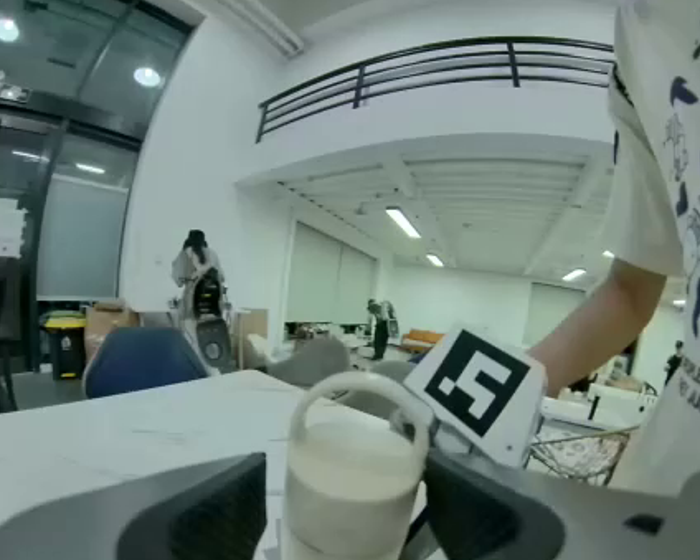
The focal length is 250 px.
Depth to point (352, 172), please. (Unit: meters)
Estimated at 3.15 m.
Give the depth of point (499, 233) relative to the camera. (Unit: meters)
I'd estimate 4.13 m.
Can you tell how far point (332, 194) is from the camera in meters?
3.99 m.
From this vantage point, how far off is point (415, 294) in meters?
It's 5.94 m away.
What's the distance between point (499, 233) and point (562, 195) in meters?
That's roughly 1.69 m.
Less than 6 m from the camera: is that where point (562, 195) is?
Yes.
